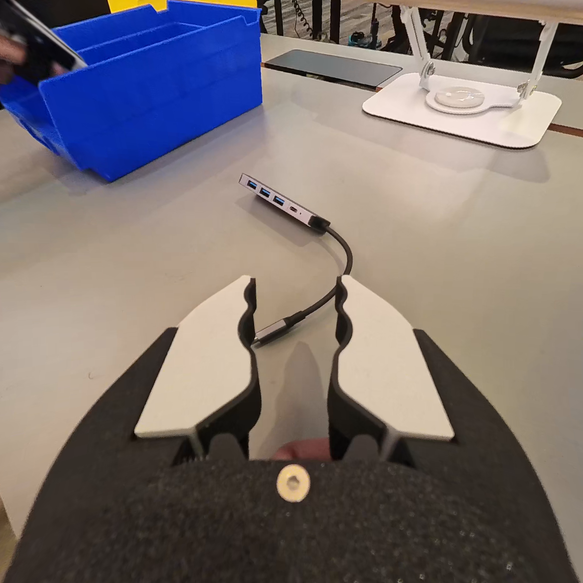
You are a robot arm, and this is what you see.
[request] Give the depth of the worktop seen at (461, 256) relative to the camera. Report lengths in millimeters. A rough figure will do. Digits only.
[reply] 222
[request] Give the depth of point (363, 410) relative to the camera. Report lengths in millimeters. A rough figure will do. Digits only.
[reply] 65
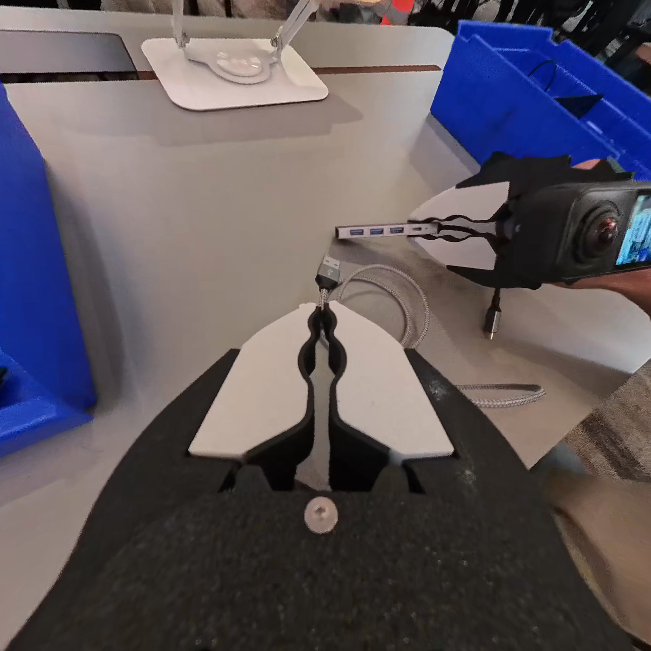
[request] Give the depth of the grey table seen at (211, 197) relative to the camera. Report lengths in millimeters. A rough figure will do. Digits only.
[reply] 284
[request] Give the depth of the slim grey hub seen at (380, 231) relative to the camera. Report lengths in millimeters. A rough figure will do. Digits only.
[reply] 265
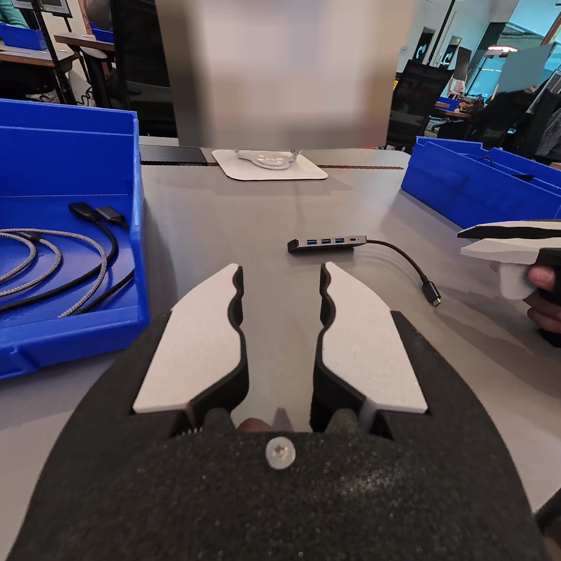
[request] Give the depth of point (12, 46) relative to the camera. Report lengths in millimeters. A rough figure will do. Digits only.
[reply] 1668
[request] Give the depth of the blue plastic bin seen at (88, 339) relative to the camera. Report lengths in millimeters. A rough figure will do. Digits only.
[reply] 146
